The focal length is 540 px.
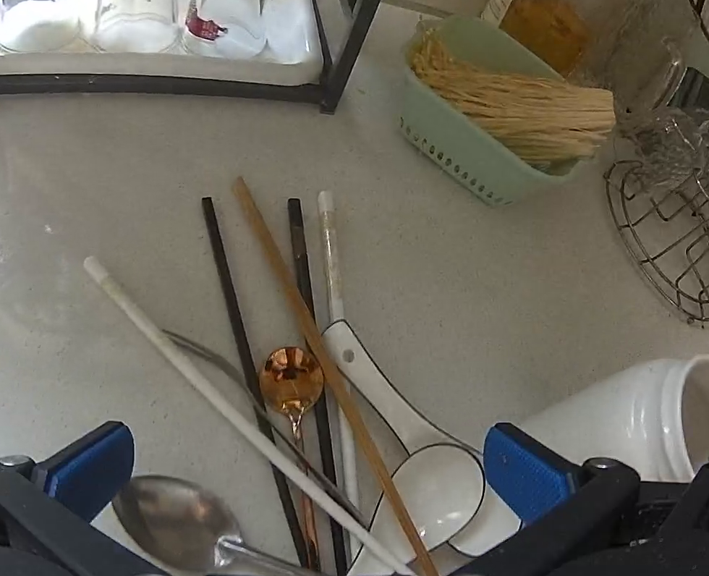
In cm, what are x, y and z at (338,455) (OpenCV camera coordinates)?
(-0.7, 8.1, 25.4)

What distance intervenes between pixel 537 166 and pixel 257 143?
0.613 ft

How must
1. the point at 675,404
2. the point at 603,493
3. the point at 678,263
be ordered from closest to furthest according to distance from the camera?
the point at 603,493 < the point at 675,404 < the point at 678,263

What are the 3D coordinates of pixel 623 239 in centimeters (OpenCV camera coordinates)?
(22.1, -4.0, 40.6)

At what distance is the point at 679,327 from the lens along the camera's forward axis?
0.390 meters

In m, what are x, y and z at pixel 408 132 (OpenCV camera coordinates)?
(0.038, -0.106, 0.360)

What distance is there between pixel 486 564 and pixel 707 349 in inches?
17.09

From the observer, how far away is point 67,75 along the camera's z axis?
0.962 ft

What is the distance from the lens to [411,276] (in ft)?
1.046

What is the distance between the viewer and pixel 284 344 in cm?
27.1

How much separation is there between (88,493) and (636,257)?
1.374 ft

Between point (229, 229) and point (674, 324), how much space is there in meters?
0.350

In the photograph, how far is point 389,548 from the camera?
23.0 cm

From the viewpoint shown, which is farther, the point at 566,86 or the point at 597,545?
the point at 566,86

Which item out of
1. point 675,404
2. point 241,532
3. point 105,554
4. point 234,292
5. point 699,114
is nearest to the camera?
point 105,554

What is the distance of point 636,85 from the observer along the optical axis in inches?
16.67

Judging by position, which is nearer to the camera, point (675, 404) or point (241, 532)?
point (675, 404)

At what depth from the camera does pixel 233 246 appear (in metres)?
0.289

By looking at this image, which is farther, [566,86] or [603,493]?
[566,86]

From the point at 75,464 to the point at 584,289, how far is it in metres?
0.350

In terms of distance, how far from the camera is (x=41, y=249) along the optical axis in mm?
251

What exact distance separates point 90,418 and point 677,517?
0.230 metres

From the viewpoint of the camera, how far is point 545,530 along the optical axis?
0.073 meters
